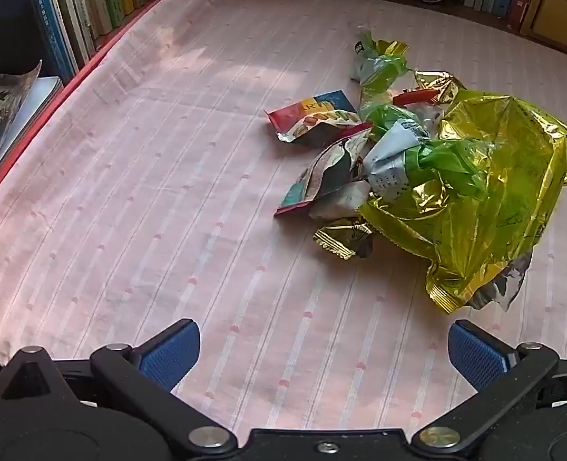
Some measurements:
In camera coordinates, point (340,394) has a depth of 24 centimetres.
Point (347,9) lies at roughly 46 centimetres from the camera.
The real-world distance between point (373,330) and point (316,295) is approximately 5 centimetres.
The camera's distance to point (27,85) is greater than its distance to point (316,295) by 7 centimetres.
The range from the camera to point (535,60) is 41 centimetres.
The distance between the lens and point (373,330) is 26 centimetres.
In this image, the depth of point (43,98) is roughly 34 centimetres.
